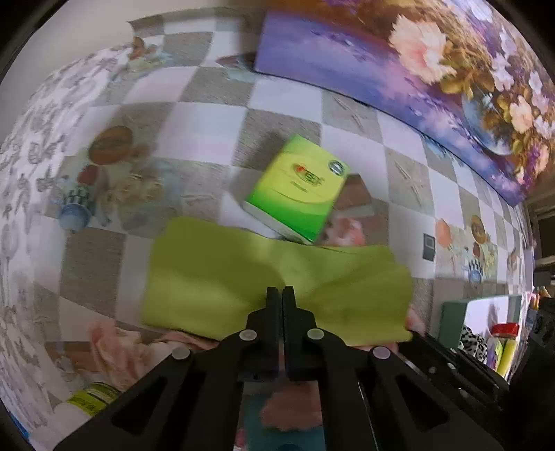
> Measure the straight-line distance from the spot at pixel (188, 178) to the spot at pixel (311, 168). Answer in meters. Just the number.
0.086
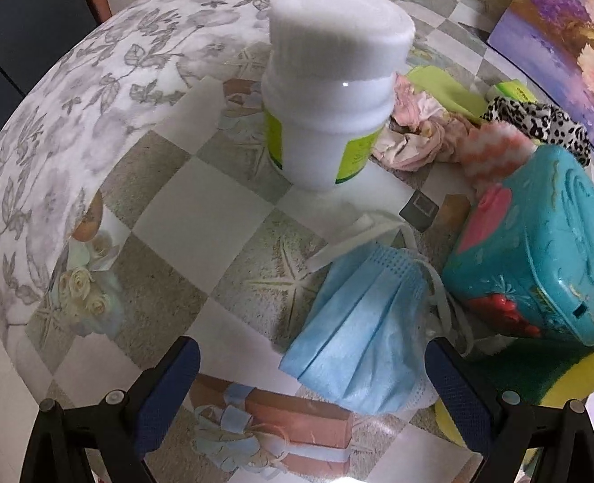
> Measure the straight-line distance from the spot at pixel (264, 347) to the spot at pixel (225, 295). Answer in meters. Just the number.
0.034
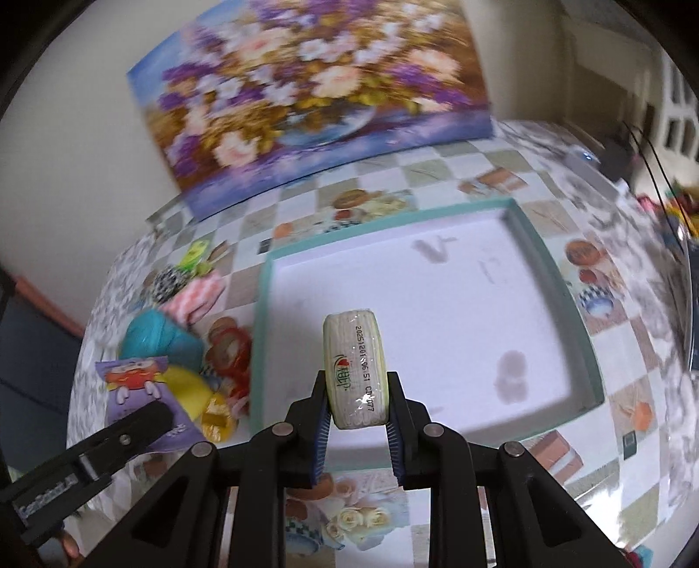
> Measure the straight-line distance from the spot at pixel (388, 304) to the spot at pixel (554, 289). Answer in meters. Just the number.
0.166
